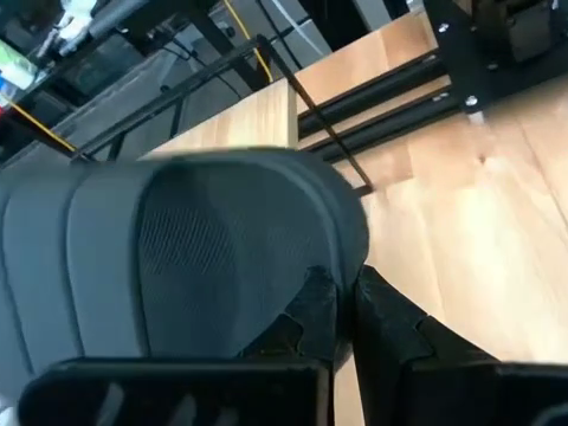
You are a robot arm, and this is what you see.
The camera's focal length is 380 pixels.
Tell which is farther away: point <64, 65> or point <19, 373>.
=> point <64, 65>
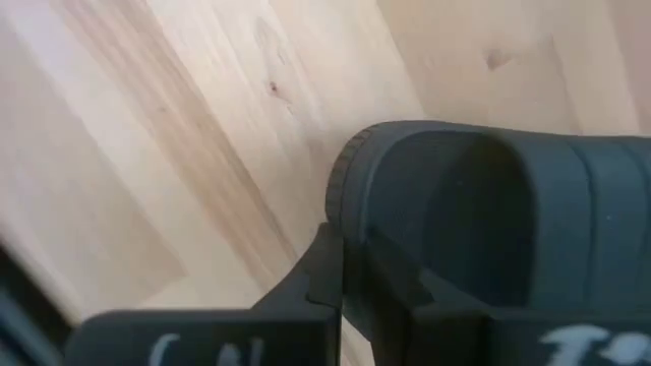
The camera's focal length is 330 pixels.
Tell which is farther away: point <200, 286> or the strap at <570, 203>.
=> point <200, 286>
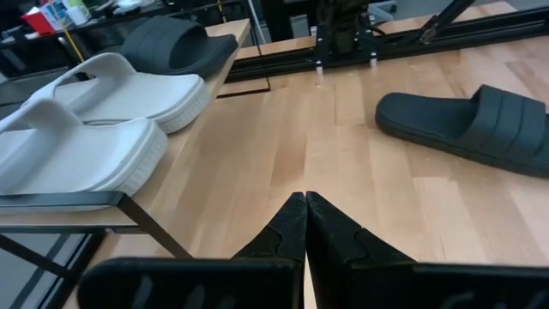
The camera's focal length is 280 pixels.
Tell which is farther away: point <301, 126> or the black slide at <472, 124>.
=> point <301, 126>
